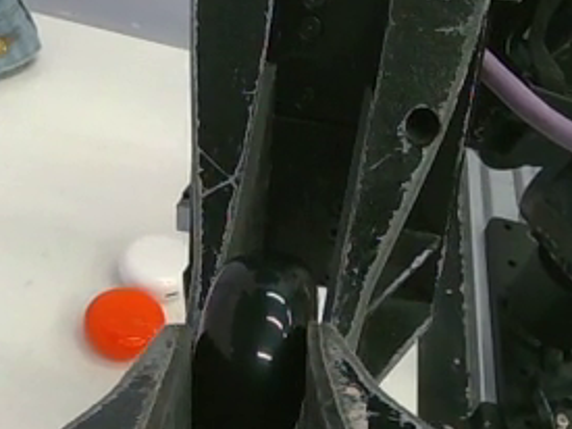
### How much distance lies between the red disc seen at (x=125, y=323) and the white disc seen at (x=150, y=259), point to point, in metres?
The segment joining the red disc seen at (x=125, y=323) and the white disc seen at (x=150, y=259) has a length of 0.055 metres.

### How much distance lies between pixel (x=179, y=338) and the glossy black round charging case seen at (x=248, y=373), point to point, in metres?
The segment joining pixel (x=179, y=338) and the glossy black round charging case seen at (x=248, y=373) has a length of 0.013 metres.

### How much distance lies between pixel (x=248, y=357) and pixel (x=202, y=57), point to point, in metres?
The segment joining pixel (x=248, y=357) and pixel (x=202, y=57) has a length of 0.078 metres.

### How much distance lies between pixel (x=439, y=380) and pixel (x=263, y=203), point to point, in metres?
The segment joining pixel (x=439, y=380) and pixel (x=263, y=203) has a length of 0.355 metres.

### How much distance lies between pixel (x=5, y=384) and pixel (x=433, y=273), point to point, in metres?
The segment joining pixel (x=5, y=384) and pixel (x=433, y=273) has a length of 0.319 metres.

